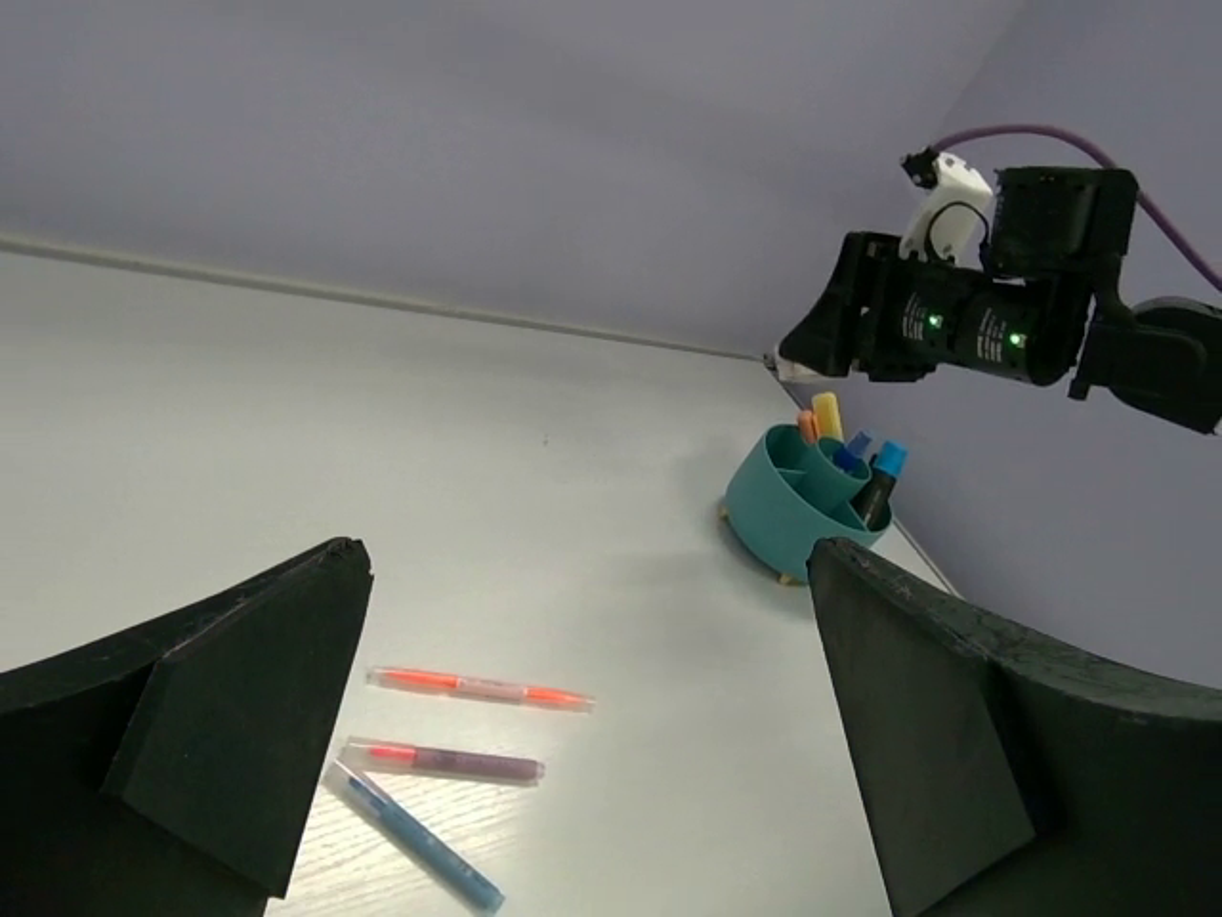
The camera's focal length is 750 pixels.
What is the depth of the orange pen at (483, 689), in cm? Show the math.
Real size ≈ 15.2 cm
Edges: (367, 675), (591, 703)
Size in the image = sqrt((591 - 367)^2 + (703 - 675)^2) = 226 px
Distance = focal length * real size / size in the image = 750 * 15.2 / 226 = 50.4 cm
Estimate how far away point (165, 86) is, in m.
0.587
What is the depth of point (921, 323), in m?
0.482
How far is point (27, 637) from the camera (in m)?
0.386
